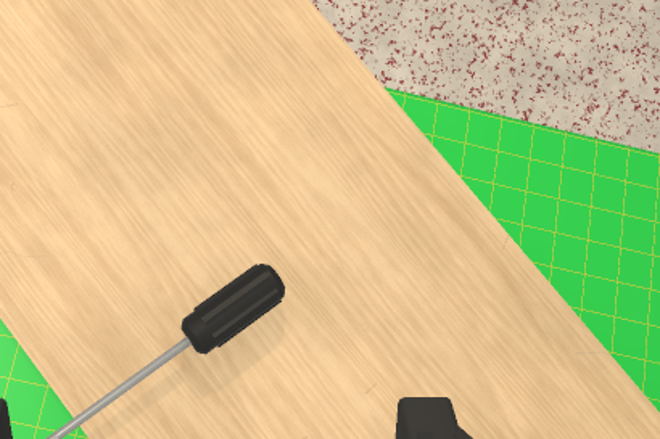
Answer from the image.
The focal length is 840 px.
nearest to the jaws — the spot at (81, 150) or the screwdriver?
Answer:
The screwdriver
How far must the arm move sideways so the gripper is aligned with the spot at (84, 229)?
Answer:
76 millimetres left
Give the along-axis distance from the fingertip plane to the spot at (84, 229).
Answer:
244 millimetres
